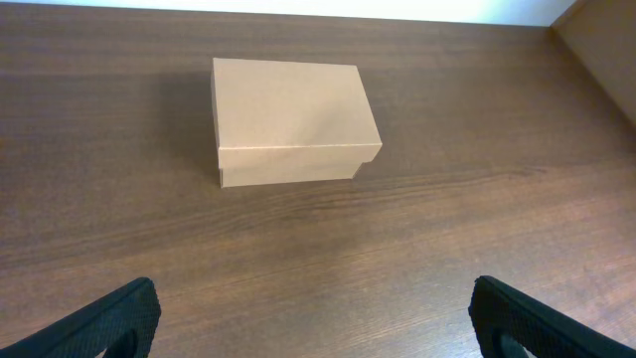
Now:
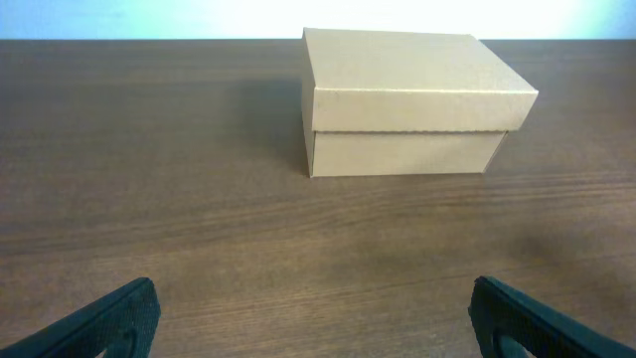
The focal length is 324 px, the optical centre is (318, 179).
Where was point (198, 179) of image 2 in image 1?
[129, 192]
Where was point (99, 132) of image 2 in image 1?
[25, 142]
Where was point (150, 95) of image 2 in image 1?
[67, 94]
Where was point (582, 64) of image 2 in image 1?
[462, 56]
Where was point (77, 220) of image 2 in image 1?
[31, 237]
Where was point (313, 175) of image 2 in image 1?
[223, 186]
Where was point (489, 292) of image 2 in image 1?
on the gripper
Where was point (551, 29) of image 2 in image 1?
[449, 13]
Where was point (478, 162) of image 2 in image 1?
[348, 173]
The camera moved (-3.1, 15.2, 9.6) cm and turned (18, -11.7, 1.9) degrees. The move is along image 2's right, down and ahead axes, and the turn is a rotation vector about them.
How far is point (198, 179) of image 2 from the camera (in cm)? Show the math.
Match in image 1: (129, 192)
Lens distortion: small
Corrected for the turn = (129, 192) rotated by (-18, 11.7, -1.9) degrees = (203, 298)
Disparity in y = 298 − 179 = 119 px
Pixels from centre = 298 − 179 = 119 px
Depth = (focal length × move down − pixels from centre × move ahead) ÷ disparity = (324 × 15.2 − 119 × 9.6) ÷ 119 = (4924.8 − 1142.4) ÷ 119 = 3782.4 ÷ 119 = 31.8 cm
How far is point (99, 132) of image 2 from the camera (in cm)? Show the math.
Match in image 1: (25, 142)
Lens distortion: small
Corrected for the turn = (25, 142) rotated by (-18, 11.7, -1.9) degrees = (125, 251)
Disparity in y = 251 − 132 = 119 px
Pixels from centre = 251 − 179 = 72 px
Depth = (focal length × move down − pixels from centre × move ahead) ÷ disparity = (324 × 15.2 − 72 × 9.6) ÷ 119 = (4924.8 − 691.2) ÷ 119 = 4233.6 ÷ 119 = 35.6 cm
